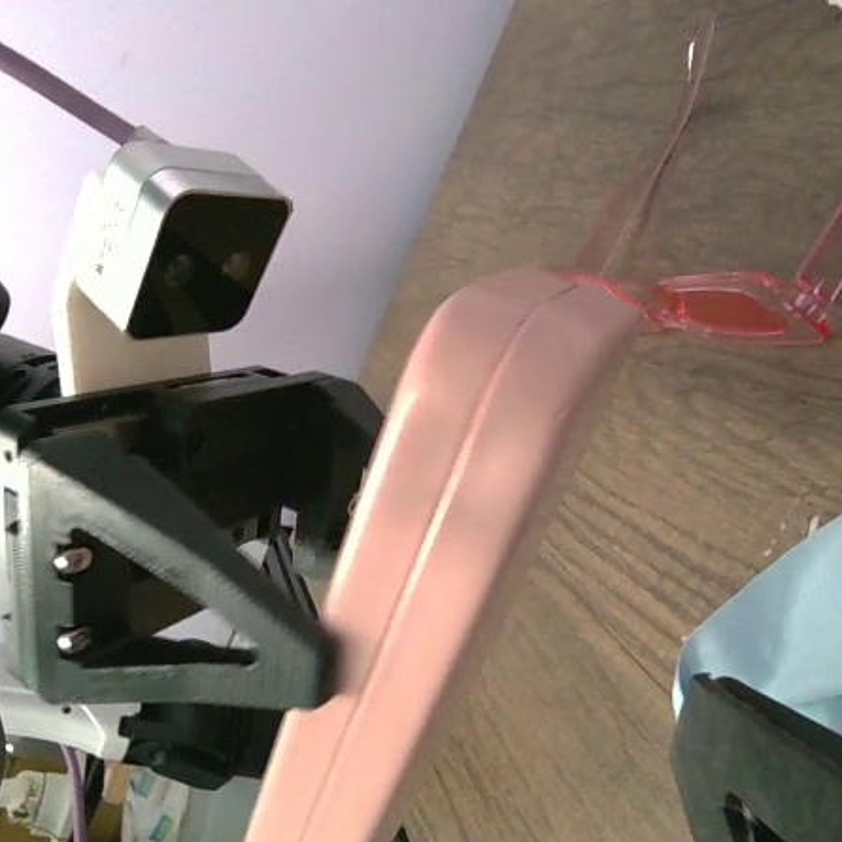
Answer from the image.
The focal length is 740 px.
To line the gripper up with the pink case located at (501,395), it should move 0.026 meters to the right and 0.030 meters up.
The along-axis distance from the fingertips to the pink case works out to 0.038 meters.
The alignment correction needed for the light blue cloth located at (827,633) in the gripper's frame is 0.151 meters to the right and 0.074 meters down.
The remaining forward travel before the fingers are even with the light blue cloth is 0.110 meters.
